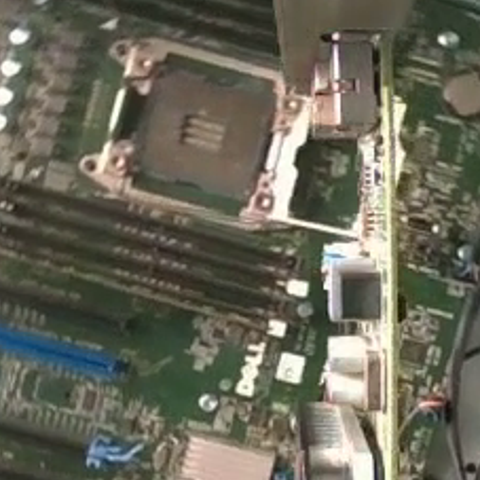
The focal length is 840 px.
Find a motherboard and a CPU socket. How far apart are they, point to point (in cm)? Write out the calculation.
Motherboard: at (106, 290), depth ≈ 38.9 cm
CPU socket: at (206, 127), depth ≈ 38.9 cm
Difference across the image ≈ 8.9 cm
Depth difference = 38.9 - 38.9 = 0.0 cm
Straight-line distance = sqrt(difference across the image^2 + depth difference^2) = sqrt(8.9^2 + 0.0^2) = 8.9 cm
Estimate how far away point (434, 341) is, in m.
0.40
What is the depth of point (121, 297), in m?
0.39
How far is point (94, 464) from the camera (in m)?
0.38
